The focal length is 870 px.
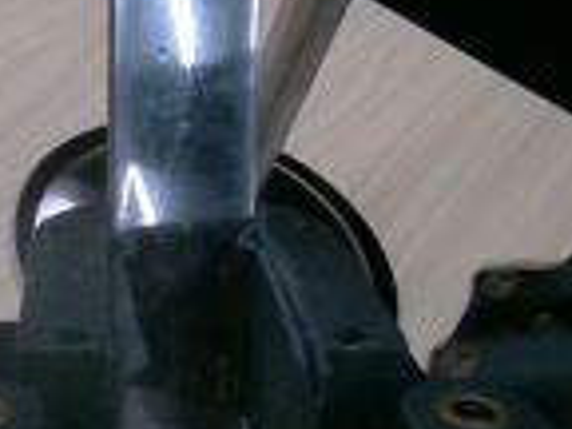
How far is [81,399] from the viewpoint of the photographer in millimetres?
73

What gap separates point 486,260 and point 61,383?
0.32 meters

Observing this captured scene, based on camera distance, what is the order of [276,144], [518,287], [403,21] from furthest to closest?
1. [403,21]
2. [276,144]
3. [518,287]

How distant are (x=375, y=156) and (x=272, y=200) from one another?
7.6 cm

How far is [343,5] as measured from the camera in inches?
9.94

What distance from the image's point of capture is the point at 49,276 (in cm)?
8.4

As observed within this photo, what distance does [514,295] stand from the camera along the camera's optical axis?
16.6cm

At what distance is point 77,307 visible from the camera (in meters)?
0.08

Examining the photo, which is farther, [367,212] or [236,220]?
[367,212]

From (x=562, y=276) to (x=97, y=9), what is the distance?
30.4 centimetres

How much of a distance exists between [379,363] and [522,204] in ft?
1.14

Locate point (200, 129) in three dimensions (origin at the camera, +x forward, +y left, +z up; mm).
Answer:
(95, 10, 9)

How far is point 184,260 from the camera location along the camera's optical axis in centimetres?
9.5

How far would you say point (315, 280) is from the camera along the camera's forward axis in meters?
0.09

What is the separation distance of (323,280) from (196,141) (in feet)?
0.07

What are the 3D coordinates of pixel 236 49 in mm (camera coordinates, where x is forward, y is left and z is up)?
(95, 6, 18)

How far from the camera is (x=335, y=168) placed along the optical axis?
15.25 inches

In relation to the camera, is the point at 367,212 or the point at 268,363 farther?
the point at 367,212

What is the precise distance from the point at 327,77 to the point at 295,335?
1.186 feet

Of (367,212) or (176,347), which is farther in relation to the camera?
(367,212)

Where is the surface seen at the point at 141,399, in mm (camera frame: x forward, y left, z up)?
(93, 16, -20)

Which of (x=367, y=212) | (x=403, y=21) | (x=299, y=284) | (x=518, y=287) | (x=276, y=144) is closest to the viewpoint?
(x=299, y=284)

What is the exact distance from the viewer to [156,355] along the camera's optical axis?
93 mm
